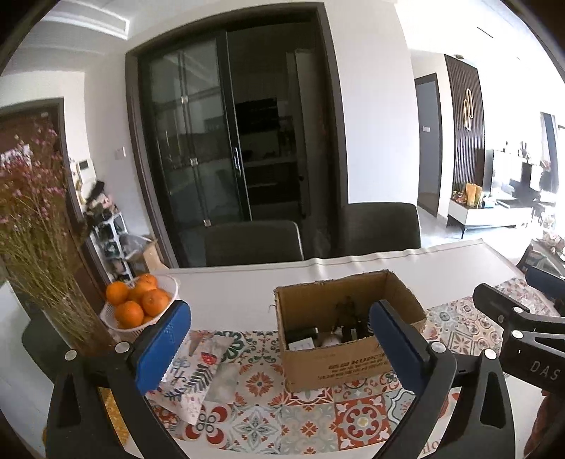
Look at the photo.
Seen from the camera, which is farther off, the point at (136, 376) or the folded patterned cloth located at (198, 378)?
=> folded patterned cloth located at (198, 378)
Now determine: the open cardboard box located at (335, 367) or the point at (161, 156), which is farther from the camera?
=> point at (161, 156)
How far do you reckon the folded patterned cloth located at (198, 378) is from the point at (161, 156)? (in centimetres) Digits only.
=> 164.8
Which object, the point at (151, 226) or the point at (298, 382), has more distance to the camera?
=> point at (151, 226)
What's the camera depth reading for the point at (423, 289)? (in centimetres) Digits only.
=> 51.5
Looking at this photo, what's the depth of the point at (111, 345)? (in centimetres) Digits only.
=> 34.8
